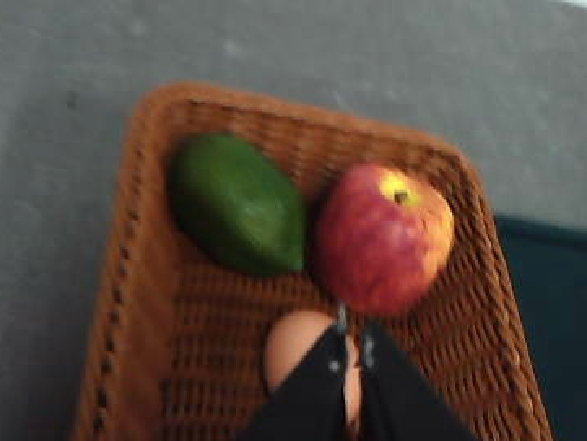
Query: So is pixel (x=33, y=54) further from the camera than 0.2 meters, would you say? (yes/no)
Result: yes
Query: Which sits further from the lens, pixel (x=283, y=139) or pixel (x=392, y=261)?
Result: pixel (x=283, y=139)
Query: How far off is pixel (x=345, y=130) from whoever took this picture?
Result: 0.413 meters
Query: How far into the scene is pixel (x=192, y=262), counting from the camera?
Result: 0.390 meters
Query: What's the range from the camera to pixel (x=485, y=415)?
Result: 0.346 meters
